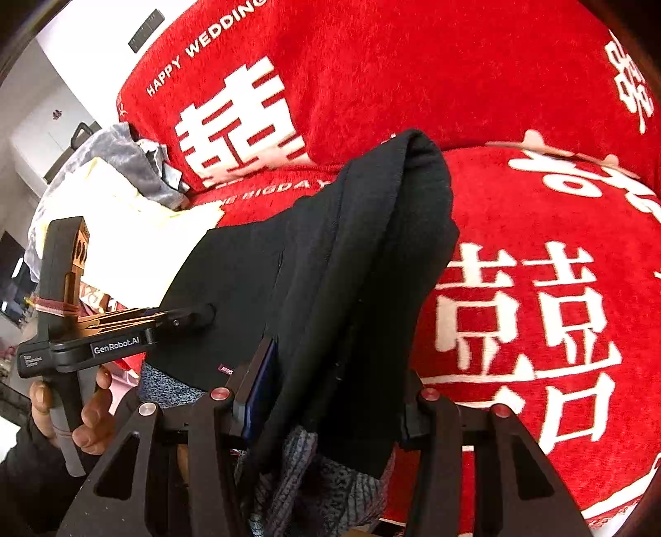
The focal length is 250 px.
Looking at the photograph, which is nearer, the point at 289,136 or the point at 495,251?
the point at 495,251

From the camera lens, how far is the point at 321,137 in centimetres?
44.3

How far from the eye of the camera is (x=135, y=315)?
0.191 m

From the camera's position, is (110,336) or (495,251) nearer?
(110,336)

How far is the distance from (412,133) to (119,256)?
70.8 centimetres

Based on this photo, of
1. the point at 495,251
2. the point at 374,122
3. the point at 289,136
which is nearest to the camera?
the point at 495,251

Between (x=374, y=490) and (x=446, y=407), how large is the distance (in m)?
0.050

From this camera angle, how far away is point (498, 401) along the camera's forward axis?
0.150 m

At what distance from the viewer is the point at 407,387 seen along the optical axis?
0.085m

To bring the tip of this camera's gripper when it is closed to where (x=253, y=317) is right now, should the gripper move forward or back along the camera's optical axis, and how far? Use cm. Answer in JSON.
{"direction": "forward", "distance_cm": 5.8}

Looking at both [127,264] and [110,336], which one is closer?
[110,336]

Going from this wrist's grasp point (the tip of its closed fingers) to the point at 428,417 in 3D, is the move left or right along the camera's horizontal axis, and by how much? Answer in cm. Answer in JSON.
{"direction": "right", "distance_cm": 3.3}

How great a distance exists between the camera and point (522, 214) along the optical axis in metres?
0.233

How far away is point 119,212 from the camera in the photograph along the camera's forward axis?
49.2 centimetres

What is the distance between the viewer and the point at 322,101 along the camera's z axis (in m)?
0.384

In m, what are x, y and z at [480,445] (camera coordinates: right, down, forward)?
(0.053, 0.056, 0.061)

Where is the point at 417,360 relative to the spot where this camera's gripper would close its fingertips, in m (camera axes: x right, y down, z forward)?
(0.078, 0.030, 0.068)

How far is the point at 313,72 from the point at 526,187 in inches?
16.14

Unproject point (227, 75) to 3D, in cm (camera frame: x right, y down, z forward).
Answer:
(-21.3, -45.2, 38.7)

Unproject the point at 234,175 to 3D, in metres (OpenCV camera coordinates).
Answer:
(-0.240, -0.283, 0.605)

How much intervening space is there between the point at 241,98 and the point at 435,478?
620mm

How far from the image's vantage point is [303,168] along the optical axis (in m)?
0.534

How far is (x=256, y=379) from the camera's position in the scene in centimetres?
8.6

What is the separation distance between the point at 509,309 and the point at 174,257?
564mm

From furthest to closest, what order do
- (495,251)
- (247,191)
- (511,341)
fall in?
1. (247,191)
2. (495,251)
3. (511,341)

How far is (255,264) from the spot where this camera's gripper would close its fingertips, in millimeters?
108

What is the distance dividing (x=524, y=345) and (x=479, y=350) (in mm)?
44
